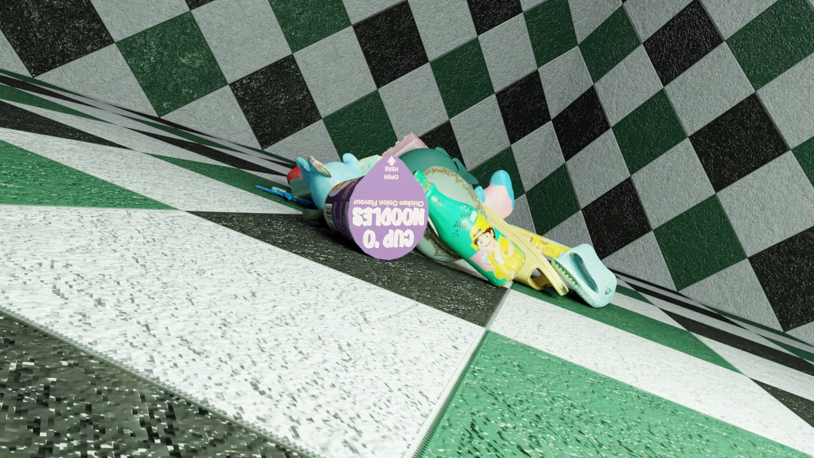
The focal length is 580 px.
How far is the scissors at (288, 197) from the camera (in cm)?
110.9
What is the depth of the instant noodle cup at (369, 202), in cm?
81.3
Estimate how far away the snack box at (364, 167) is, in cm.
119.9
